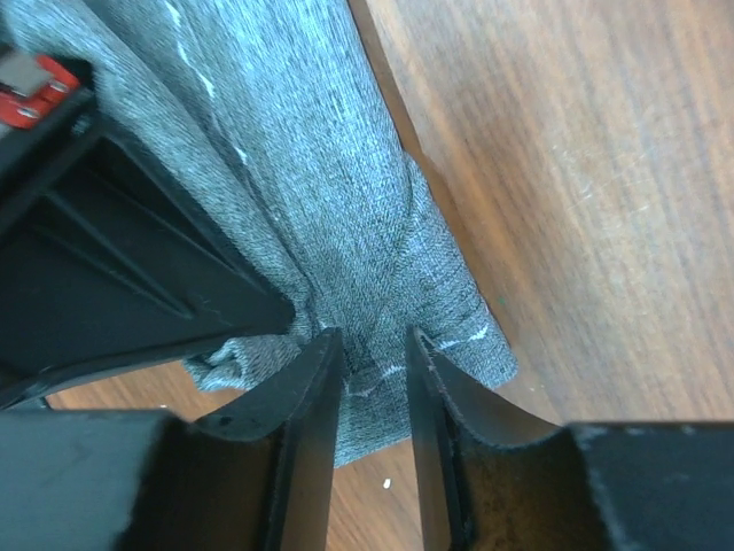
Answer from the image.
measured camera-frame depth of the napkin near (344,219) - 14 centimetres.
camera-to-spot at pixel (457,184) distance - 15 centimetres.
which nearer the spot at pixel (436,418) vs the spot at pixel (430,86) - The spot at pixel (436,418).
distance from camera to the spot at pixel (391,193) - 14 centimetres.
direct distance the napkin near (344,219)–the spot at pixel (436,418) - 8 centimetres.
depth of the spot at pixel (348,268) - 15 centimetres.
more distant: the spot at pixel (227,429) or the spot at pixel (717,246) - The spot at pixel (717,246).
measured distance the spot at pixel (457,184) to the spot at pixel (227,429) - 11 centimetres.
